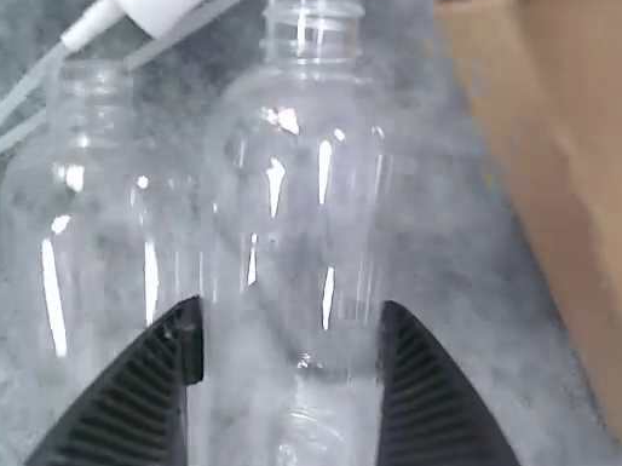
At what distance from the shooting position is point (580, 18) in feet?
0.50

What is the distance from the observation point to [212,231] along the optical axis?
0.15 meters

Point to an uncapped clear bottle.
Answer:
[292, 222]

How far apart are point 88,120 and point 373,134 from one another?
8.1 centimetres

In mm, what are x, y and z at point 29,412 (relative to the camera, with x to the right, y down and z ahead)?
(-90, 58, 175)

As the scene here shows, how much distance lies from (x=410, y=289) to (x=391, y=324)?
0.05 metres

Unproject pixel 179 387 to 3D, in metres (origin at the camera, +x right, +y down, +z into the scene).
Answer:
(-0.025, 0.030, 0.105)

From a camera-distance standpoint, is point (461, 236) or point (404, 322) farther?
point (461, 236)

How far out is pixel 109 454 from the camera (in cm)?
8.7

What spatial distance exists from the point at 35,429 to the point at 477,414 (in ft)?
0.48

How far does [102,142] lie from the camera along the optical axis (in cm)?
15.6

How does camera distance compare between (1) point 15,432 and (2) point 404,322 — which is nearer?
(2) point 404,322

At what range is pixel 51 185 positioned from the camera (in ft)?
0.51

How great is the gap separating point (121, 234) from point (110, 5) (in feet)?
0.21

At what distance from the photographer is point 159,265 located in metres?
0.16

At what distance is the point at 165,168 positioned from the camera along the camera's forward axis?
161 millimetres

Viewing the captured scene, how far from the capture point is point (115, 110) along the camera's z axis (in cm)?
15.3
